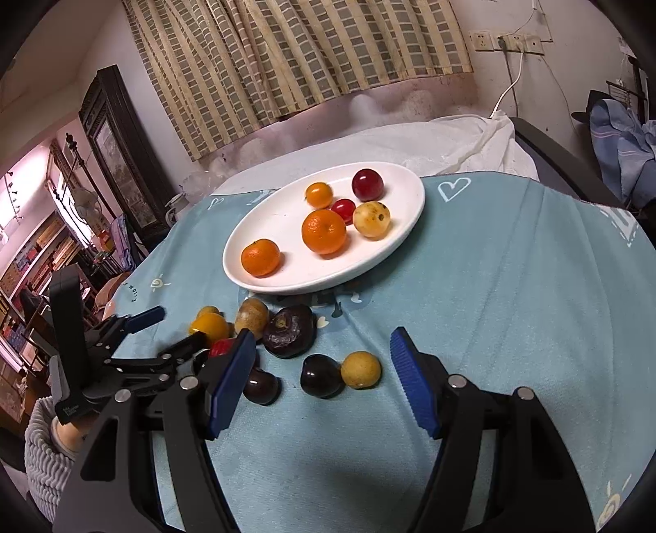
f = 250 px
the surface at (231,180) distance to camera (m): 0.760
the surface at (444,385) camera range (m): 0.071
camera-to-surface at (287,177) distance (m): 0.548
